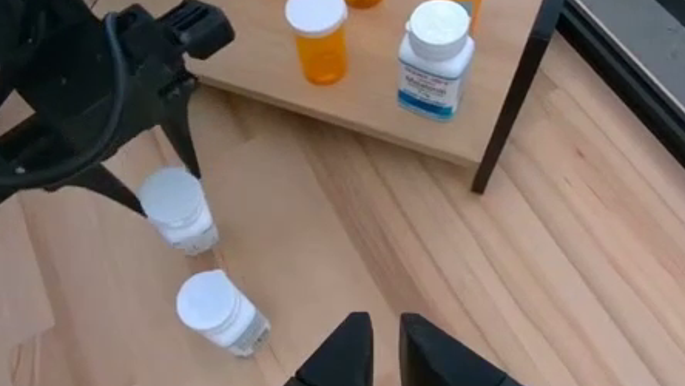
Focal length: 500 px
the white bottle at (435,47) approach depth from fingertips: 25.9 cm
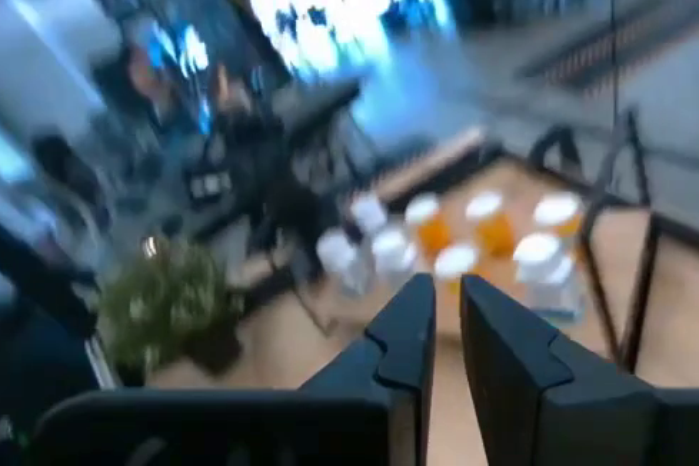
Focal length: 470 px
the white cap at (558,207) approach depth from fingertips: 35.5 cm
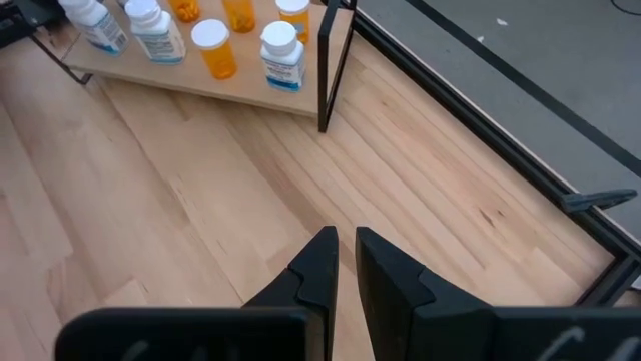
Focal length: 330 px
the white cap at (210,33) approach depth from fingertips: 34.7 cm
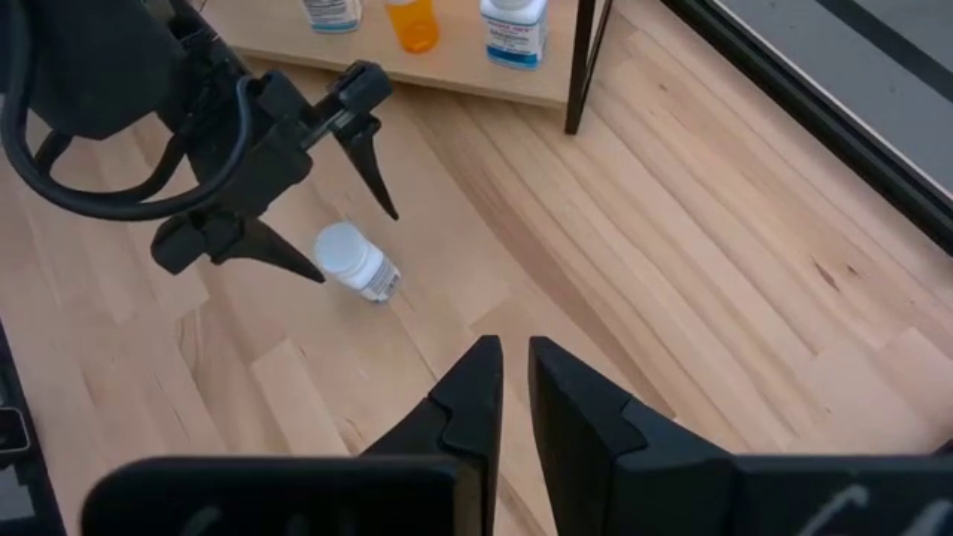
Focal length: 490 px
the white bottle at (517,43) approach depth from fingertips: 34.1 cm
